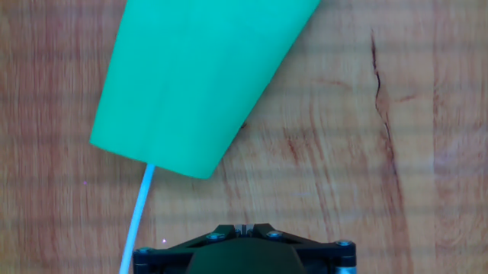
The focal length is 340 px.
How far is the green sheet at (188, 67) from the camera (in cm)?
30.7
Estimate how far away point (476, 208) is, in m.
0.34
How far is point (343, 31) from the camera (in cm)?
33.2
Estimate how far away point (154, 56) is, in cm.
30.8
